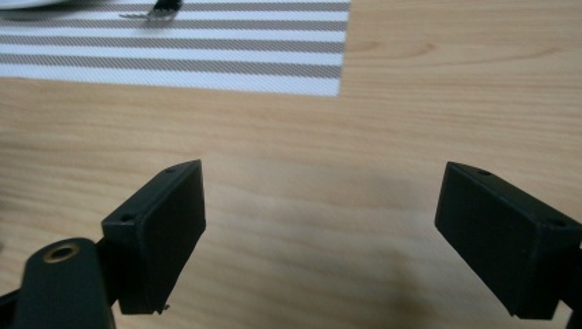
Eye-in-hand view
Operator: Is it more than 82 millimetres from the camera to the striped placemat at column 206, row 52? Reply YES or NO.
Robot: YES
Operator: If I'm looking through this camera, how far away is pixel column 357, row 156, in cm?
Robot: 14.8 centimetres
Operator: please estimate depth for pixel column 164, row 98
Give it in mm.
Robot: 186 millimetres
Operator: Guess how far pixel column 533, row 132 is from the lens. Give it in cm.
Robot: 14.3 centimetres
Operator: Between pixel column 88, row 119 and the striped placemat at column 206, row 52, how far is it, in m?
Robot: 0.086 metres
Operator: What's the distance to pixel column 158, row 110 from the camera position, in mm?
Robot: 180 millimetres
